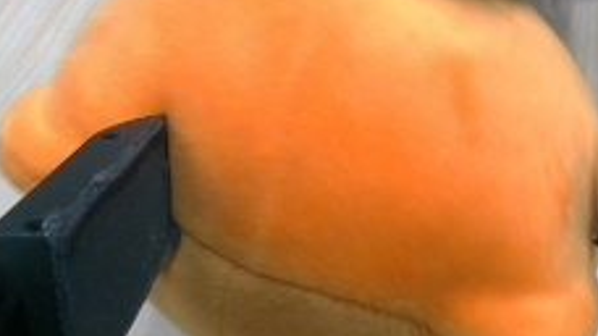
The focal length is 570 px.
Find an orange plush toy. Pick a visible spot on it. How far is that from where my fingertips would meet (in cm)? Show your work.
Where the fingertips would meet: at (389, 120), depth: about 11.2 cm
Orange plush toy: at (363, 85), depth: about 9.4 cm
Forward = object depth - fingertip depth = 9.4 - 11.2 = -1.8 cm
Right of the fingertips: about -0.6 cm
Down from the fingertips: about -0.6 cm
Straight-line distance = sqrt(forward^2 + right^2 + down^2) = sqrt((-1.8)^2 + (-0.6)^2 + (-0.6)^2) = 2.0 cm
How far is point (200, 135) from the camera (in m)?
0.088
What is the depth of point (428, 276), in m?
0.082
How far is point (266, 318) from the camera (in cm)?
9.4
